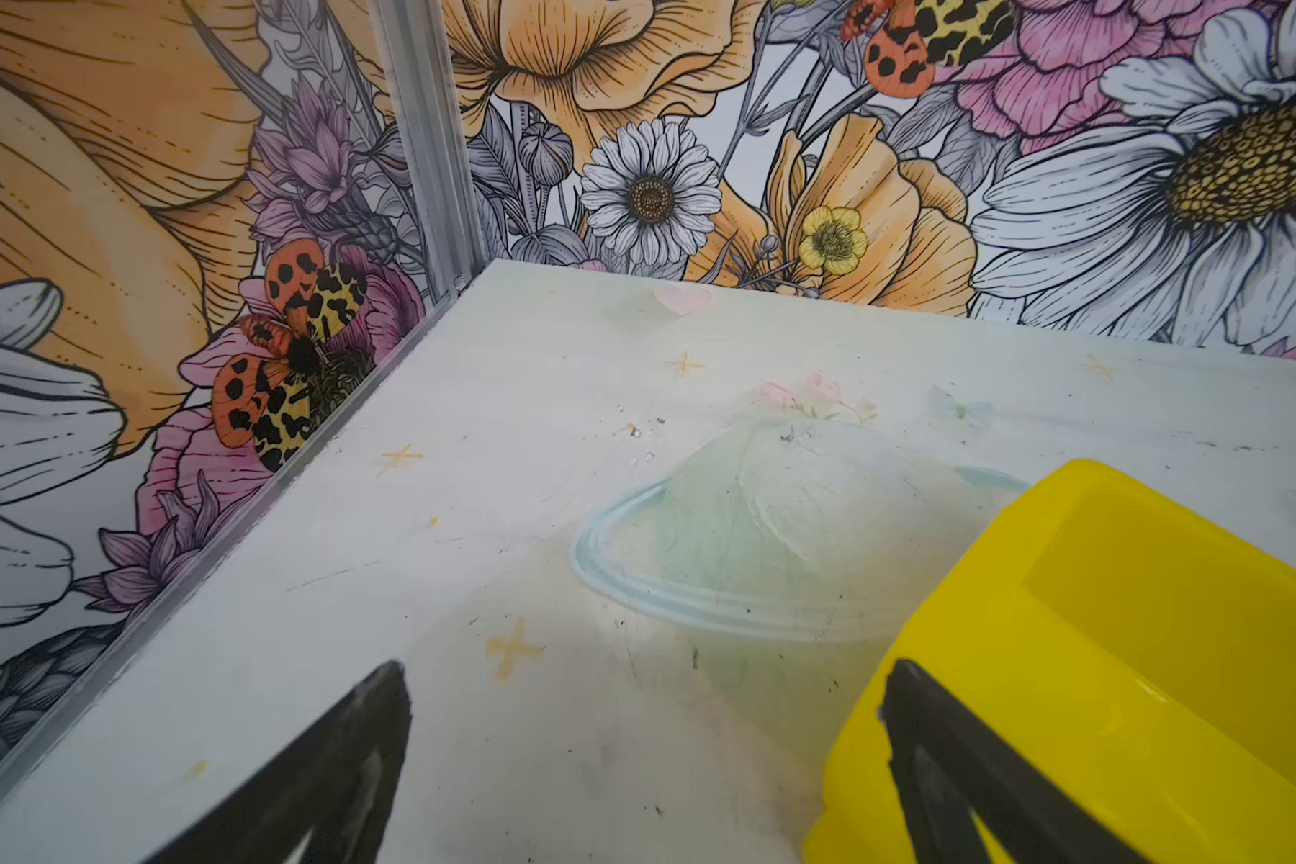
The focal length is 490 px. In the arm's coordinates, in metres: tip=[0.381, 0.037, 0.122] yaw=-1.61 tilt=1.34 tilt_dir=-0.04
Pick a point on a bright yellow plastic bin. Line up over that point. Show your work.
Bright yellow plastic bin: at (1109, 700)
Going straight down, the gripper lands at: (637, 847)
Gap right in the image ≈ 0.193 m
Gap up in the image ≈ 0.043 m
Image right, in the arm's axes = (cos(yaw), sin(yaw)) = (cos(-1.61), sin(-1.61)) = (-0.039, -0.999)
Image up, in the arm's axes = (-sin(yaw), cos(yaw)) = (0.999, -0.039)
Move = gap right × image right + gap up × image up = 0.193 × (-0.039, -0.999) + 0.043 × (0.999, -0.039) = (0.035, -0.194) m
Goal = tip + move = (0.381, 0.037) + (0.035, -0.194) = (0.416, -0.157) m
Distance to move = √(0.035² + (-0.194)²) = 0.197 m
Lined up already (within 0.02 m)? 0.197 ≥ 0.02, so no
